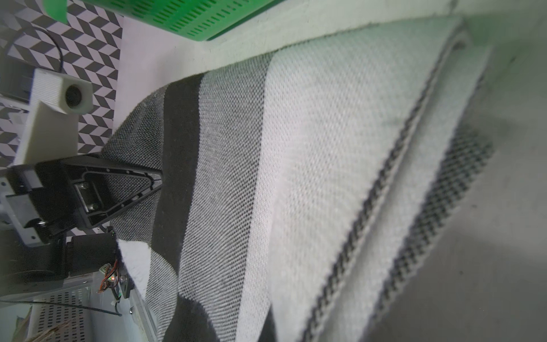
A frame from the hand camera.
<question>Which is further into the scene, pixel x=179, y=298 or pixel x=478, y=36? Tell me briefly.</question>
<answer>In this photo, of pixel x=179, y=298 and pixel x=478, y=36, the more distant one is pixel x=179, y=298.</answer>
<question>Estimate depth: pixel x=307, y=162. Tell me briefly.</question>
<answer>From the viewpoint of this photo, pixel x=307, y=162 is 8.4 centimetres away.</answer>
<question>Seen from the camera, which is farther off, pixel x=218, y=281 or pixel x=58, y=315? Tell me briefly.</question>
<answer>Of pixel x=218, y=281 and pixel x=58, y=315, the one farther from the camera is pixel x=58, y=315.</answer>
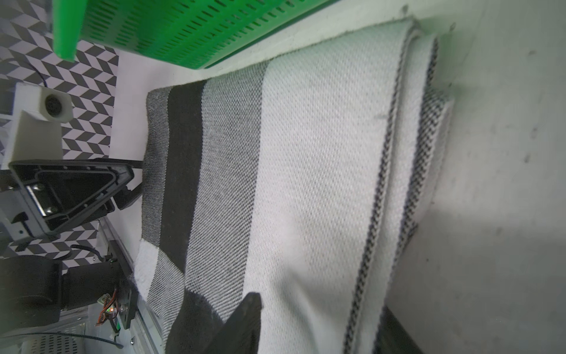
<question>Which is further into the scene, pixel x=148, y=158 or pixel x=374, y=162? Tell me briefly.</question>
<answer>In this photo, of pixel x=148, y=158 and pixel x=374, y=162, the more distant one is pixel x=148, y=158.</answer>
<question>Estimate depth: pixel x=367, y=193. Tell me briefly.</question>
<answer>From the viewpoint of this photo, pixel x=367, y=193 is 7.6 centimetres away.</answer>
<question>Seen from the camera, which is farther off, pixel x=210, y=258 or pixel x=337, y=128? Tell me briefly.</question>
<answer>Of pixel x=210, y=258 and pixel x=337, y=128, the one farther from the camera is pixel x=210, y=258.</answer>
